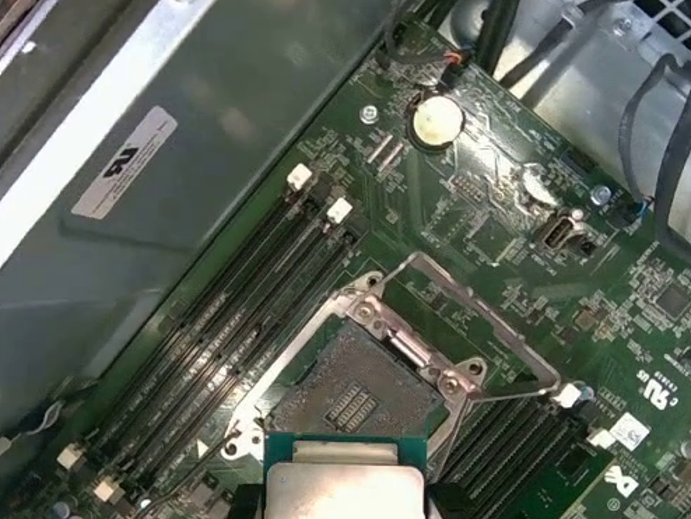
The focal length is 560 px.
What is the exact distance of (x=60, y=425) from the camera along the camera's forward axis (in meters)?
0.229

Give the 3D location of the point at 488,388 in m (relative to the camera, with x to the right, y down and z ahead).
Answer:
(0.060, 0.054, 0.235)

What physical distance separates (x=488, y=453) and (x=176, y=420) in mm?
133

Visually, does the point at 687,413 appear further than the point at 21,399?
Yes

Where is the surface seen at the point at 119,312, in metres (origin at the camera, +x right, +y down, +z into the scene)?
(-0.085, 0.020, 0.203)

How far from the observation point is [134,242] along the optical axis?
0.536ft

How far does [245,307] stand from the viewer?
0.767 ft

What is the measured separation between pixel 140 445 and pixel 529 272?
182 millimetres

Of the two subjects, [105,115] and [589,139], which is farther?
[589,139]

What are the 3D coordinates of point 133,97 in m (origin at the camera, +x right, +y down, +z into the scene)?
(-0.033, -0.025, 0.086)

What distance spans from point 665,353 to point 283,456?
0.175 m

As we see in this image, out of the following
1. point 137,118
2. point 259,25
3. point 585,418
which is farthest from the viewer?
point 585,418

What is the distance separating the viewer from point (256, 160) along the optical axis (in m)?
0.217

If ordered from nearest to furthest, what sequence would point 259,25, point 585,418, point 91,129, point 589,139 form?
1. point 91,129
2. point 259,25
3. point 585,418
4. point 589,139

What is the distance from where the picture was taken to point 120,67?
3.39 inches

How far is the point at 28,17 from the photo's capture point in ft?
0.846

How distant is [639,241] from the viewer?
238 millimetres

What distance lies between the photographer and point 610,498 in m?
0.234

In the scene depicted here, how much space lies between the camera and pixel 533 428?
0.759 feet

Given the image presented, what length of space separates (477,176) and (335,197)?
60 mm

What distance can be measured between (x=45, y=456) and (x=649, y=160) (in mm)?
297

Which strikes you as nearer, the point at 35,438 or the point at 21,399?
the point at 21,399

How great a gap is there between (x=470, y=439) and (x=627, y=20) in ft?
0.630
